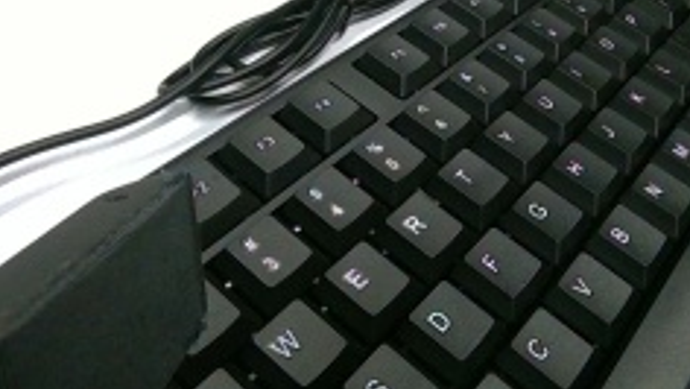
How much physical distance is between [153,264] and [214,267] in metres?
0.059

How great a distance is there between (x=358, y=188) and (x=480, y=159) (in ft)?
0.106

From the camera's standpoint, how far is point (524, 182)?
0.157m

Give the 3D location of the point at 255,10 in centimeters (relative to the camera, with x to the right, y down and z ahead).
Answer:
(-2.9, -6.3, 22.0)

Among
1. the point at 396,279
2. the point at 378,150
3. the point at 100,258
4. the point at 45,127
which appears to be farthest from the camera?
the point at 45,127

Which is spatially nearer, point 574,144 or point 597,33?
point 574,144

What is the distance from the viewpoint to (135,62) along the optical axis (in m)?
0.202

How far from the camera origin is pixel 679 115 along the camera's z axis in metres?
0.176

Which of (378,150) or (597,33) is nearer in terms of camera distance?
(378,150)

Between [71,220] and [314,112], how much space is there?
3.51 inches

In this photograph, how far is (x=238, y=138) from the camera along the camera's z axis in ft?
0.510

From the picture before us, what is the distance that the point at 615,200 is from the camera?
0.514ft

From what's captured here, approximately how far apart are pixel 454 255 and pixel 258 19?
103mm

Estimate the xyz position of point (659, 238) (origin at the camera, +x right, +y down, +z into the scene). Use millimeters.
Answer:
(76, 11, 145)

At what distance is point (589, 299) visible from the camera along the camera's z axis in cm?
13.5

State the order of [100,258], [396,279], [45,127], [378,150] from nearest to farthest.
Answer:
[100,258]
[396,279]
[378,150]
[45,127]

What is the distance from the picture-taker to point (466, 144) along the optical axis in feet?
0.540

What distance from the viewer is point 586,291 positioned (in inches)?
5.35

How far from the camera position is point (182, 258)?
88 millimetres

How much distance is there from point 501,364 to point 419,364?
1.6 cm

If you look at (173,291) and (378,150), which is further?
(378,150)

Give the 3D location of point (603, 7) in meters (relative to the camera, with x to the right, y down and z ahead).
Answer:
(0.088, -0.064, 0.202)
